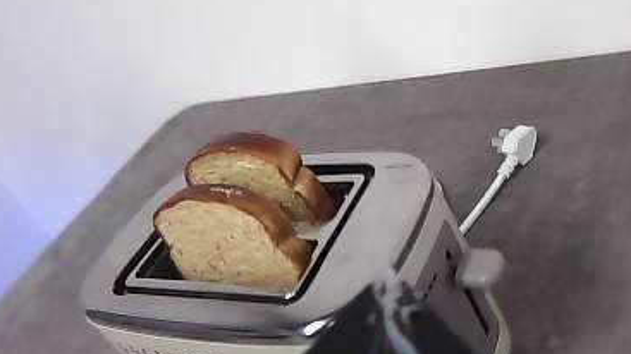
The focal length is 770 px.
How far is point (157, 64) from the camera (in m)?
1.15
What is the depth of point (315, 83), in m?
1.05
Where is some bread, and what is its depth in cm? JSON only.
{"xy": [227, 234], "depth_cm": 47.6}
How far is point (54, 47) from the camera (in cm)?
121.8
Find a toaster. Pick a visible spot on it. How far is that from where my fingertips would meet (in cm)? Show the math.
Where the fingertips would meet: at (387, 303), depth ≈ 13.4 cm
Toaster: at (208, 344), depth ≈ 46.1 cm
Forward = object depth − fingertip depth = 46.1 − 13.4 = 32.7 cm
Right of the fingertips ≈ -10.7 cm
Down from the fingertips ≈ 8.8 cm
Distance = √(forward² + right² + down²) = √(32.7² + (-10.7)² + 8.8²) = 35.5 cm
